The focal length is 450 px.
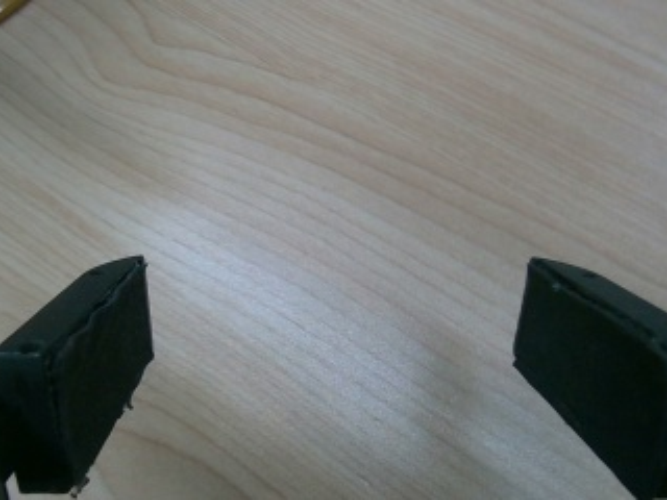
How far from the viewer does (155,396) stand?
0.123 metres

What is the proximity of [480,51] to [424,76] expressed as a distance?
0.026 m

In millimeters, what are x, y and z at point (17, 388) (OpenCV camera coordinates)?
(-42, 19, 57)

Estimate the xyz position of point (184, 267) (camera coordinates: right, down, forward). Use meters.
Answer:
(-0.047, 0.006, 0.138)

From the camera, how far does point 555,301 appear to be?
0.087m

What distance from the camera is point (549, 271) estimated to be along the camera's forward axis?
0.292ft

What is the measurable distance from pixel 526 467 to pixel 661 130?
0.125 meters

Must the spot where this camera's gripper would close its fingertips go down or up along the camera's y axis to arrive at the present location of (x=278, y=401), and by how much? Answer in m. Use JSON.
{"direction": "down", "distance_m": 0.035}

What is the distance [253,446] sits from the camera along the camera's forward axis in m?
0.120

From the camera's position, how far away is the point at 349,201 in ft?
0.492

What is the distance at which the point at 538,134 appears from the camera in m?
0.164

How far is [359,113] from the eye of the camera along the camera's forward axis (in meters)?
0.164

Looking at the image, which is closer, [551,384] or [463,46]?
[551,384]

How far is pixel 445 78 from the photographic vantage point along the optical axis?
0.564 ft

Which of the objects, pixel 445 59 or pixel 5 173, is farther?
pixel 445 59

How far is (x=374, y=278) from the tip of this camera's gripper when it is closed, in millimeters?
31

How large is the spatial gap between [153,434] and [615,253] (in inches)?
5.80

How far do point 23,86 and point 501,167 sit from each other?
0.178m

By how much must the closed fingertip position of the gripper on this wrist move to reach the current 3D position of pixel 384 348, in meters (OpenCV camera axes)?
(0.016, 0.022, 0.019)

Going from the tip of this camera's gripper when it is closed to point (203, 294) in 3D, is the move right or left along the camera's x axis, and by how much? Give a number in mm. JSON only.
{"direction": "left", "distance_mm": 38}

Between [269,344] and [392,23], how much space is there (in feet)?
0.441

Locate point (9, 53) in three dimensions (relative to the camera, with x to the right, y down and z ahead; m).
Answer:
(-0.129, -0.078, 0.168)

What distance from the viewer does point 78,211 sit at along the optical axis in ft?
0.470

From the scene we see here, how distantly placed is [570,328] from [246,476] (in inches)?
3.36

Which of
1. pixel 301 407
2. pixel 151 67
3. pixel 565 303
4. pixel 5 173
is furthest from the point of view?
pixel 151 67

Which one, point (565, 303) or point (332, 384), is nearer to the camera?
point (565, 303)

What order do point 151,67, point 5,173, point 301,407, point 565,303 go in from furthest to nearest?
point 151,67, point 5,173, point 301,407, point 565,303
